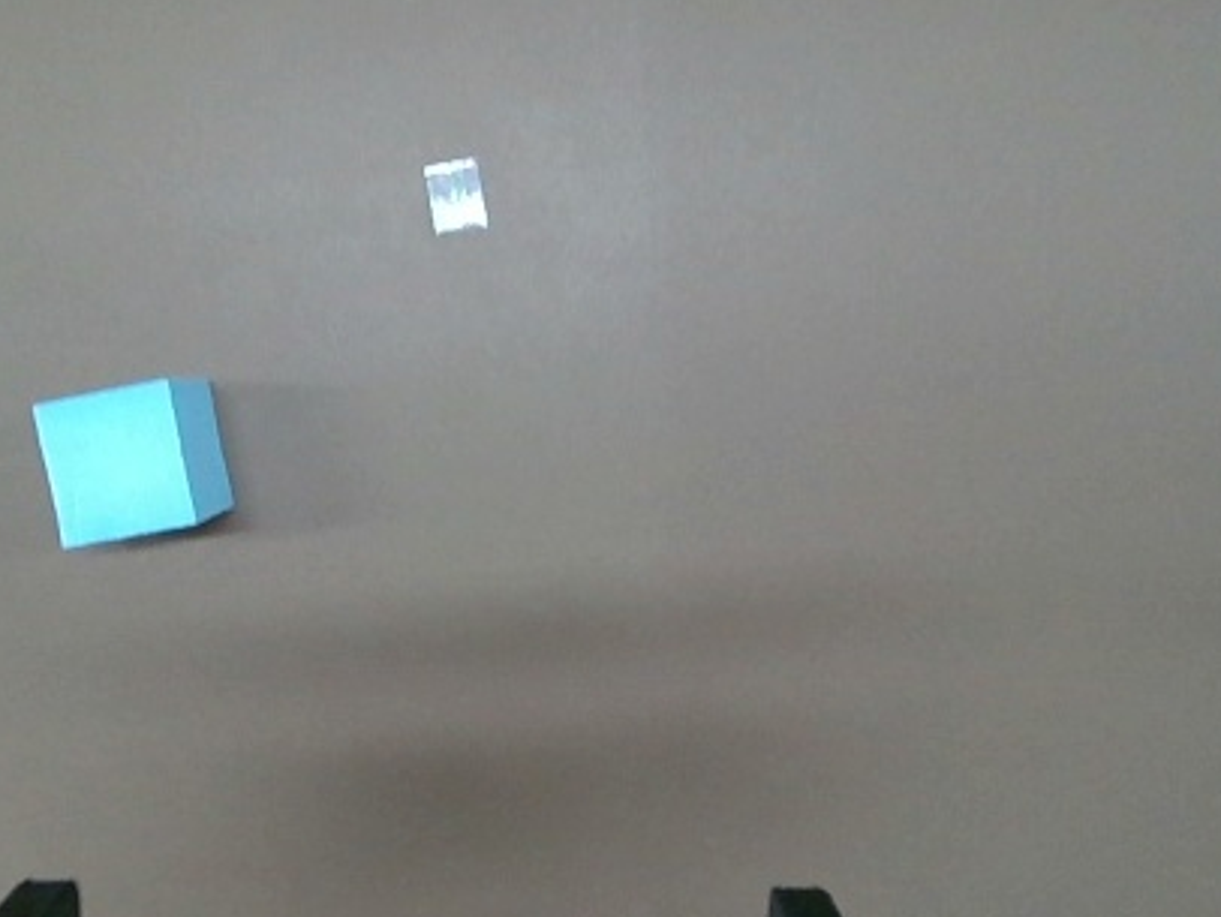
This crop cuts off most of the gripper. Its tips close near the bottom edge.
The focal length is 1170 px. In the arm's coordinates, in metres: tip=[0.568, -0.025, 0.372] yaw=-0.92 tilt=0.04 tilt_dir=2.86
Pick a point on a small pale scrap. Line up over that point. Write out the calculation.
Small pale scrap: pixel (458, 193)
Going straight down, the gripper lands at: (506, 512)
Error right in the picture: about -0.019 m
Error up in the picture: about 0.147 m
Picture right, in the arm's axes = (cos(yaw), sin(yaw)) = (cos(-0.92), sin(-0.92)) = (0.606, -0.796)
Picture up, in the arm's axes = (-sin(yaw), cos(yaw)) = (0.796, 0.606)
Move = error right * picture right + error up * picture up = -0.019 * (0.606, -0.796) + 0.147 * (0.796, 0.606) = (0.105, 0.104) m
Target = tip + move = (0.568, -0.025) + (0.105, 0.104) = (0.673, 0.079) m
Distance to move = sqrt(0.105^2 + 0.104^2) = 0.148 m
Lined up to begin with (within 0.02 m)? 0.148 >= 0.02, so no
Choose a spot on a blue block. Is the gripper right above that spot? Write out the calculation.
Blue block: pixel (136, 461)
Going straight down, the gripper lands at: (506, 512)
Error right in the picture: about -0.154 m
Error up in the picture: about 0.033 m
Picture right, in the arm's axes = (cos(yaw), sin(yaw)) = (cos(-0.92), sin(-0.92)) = (0.606, -0.796)
Picture up, in the arm's axes = (-sin(yaw), cos(yaw)) = (0.796, 0.606)
Move = error right * picture right + error up * picture up = -0.154 * (0.606, -0.796) + 0.033 * (0.796, 0.606) = (-0.067, 0.143) m
Target = tip + move = (0.568, -0.025) + (-0.067, 0.143) = (0.501, 0.118) m
Distance to move = sqrt((-0.067)^2 + 0.143^2) = 0.158 m
Lined up (within 0.02 m)? 0.158 >= 0.02, so no
